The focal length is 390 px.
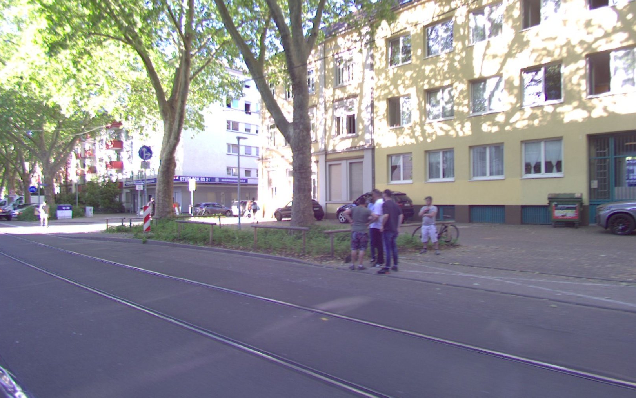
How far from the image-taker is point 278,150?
31.5 metres

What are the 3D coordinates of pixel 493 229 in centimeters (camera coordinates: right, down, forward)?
(765, 131, 1682)

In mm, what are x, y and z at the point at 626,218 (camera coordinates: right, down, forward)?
(10833, 653, 13493)

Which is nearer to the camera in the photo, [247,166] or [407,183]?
[407,183]

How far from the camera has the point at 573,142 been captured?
1698cm

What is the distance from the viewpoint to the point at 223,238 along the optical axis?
14.1 meters

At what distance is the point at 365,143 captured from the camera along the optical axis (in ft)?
82.3

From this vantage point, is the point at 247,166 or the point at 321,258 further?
the point at 247,166

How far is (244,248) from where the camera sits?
42.0 ft

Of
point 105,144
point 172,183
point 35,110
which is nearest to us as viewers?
point 172,183

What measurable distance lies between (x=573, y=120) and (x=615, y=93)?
1773 mm

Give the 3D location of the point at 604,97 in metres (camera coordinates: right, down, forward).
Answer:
(12.11, -4.15, 16.18)

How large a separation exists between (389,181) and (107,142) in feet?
154

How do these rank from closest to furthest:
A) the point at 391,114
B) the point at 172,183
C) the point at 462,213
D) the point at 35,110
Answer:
the point at 462,213, the point at 172,183, the point at 391,114, the point at 35,110

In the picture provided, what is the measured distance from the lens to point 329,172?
2773 centimetres

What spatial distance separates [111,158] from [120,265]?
184 ft

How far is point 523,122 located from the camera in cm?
1843

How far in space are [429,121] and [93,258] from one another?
17.8 m

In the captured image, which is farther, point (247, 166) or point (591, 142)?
point (247, 166)

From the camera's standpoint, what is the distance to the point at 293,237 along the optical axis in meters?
12.9

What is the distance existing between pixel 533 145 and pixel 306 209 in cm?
1198

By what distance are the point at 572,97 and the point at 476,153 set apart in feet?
16.1

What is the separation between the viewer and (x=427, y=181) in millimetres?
22319
